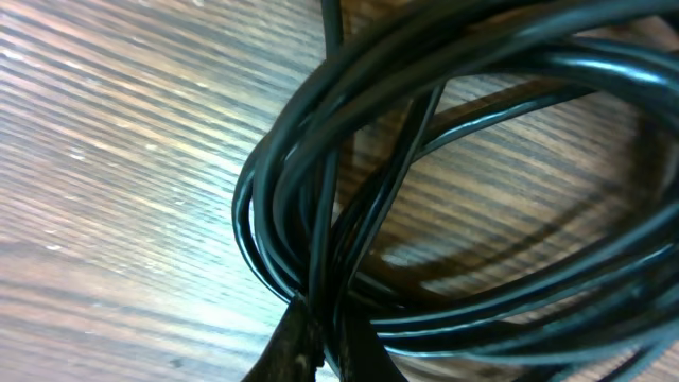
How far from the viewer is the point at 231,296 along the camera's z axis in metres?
0.119

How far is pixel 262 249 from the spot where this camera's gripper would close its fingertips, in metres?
0.028

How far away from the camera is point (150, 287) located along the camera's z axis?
0.401 ft

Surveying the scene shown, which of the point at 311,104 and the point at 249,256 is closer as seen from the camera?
the point at 311,104

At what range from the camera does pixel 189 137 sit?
9.5 centimetres

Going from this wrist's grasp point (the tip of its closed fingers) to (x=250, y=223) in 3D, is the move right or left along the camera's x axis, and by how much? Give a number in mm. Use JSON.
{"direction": "left", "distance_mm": 25}

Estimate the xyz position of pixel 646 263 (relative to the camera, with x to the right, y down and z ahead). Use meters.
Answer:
(0.083, 0.020, 0.091)

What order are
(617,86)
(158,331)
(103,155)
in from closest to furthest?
1. (617,86)
2. (103,155)
3. (158,331)

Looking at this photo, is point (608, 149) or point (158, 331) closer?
point (608, 149)

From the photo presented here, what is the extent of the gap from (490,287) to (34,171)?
0.146 metres

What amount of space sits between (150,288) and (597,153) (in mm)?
143

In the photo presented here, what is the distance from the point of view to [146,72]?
8.9cm

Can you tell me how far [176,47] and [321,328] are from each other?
0.079m

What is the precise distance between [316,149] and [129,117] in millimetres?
56

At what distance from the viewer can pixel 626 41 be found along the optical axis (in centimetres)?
7.3

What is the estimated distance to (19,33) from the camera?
88mm

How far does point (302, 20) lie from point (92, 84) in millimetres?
60

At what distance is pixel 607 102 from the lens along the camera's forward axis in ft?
0.256

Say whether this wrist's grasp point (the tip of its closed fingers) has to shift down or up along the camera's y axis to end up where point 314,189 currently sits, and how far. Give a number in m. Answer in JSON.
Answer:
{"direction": "up", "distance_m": 0.035}

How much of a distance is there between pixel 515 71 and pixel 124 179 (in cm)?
10.9

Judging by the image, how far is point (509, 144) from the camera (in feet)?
0.278

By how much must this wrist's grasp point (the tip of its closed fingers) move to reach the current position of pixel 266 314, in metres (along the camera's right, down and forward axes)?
(-0.024, 0.009, 0.026)

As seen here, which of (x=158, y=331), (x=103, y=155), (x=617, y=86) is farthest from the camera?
(x=158, y=331)

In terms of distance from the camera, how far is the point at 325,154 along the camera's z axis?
0.080 m

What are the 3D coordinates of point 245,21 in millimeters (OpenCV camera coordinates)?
(-21, -39, 80)

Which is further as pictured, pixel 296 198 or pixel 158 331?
pixel 158 331

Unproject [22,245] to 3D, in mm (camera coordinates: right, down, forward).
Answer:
(-112, 20, 122)
